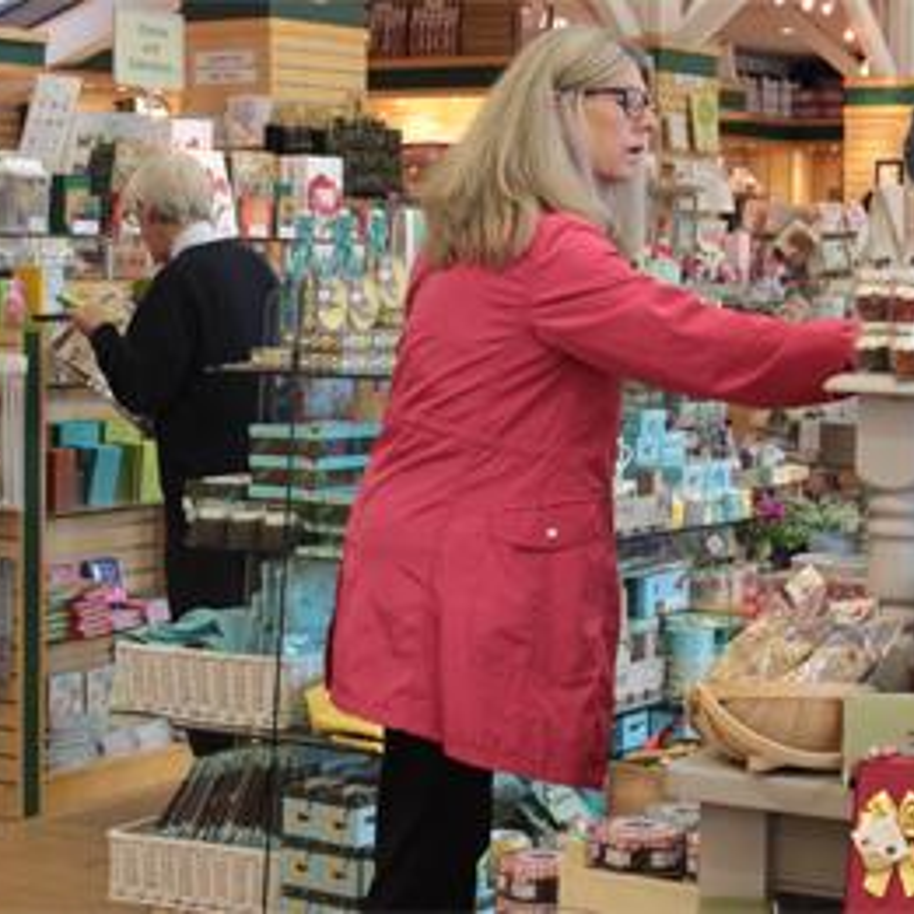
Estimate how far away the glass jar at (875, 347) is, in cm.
297.5
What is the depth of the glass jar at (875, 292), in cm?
298.4
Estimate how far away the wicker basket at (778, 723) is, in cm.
293.6
